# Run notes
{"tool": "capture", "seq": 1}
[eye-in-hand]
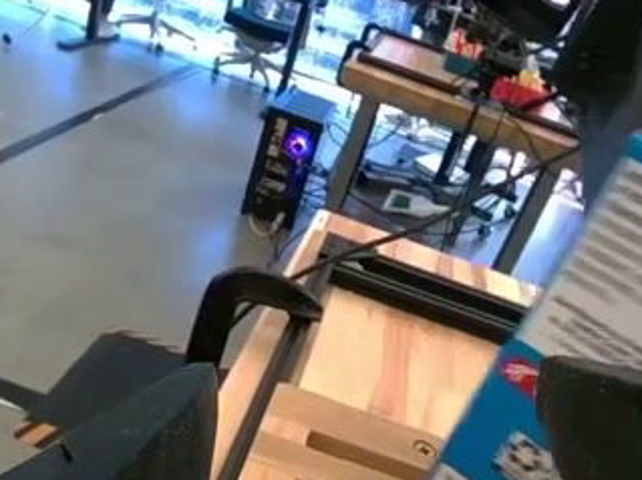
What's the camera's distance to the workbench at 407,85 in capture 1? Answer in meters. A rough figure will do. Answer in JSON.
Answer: {"estimate_m": 1.8}
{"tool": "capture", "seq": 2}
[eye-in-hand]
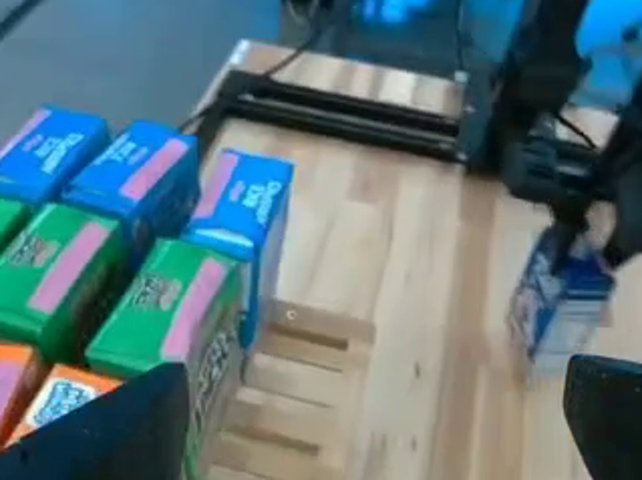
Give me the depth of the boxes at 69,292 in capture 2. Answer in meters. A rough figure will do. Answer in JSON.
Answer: {"estimate_m": 0.3}
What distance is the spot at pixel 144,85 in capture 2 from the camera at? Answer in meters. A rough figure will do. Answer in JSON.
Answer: {"estimate_m": 2.3}
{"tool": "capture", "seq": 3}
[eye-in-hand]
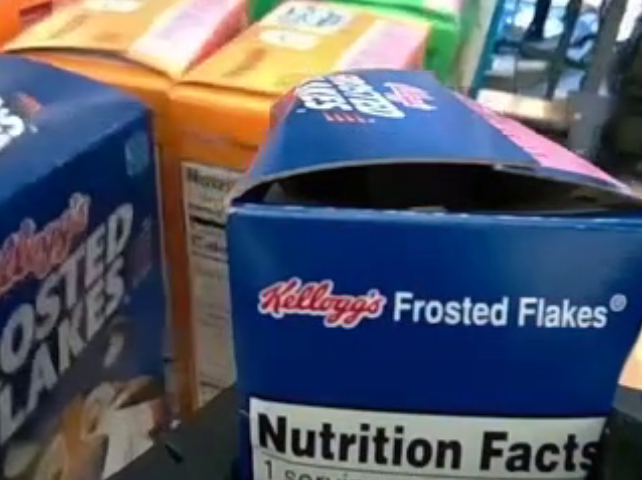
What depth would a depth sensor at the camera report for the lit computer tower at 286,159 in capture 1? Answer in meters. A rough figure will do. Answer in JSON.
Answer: {"estimate_m": 2.6}
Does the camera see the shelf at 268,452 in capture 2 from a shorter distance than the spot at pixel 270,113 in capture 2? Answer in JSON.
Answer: {"estimate": true}
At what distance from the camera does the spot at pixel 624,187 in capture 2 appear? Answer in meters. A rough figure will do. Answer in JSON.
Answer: {"estimate_m": 0.5}
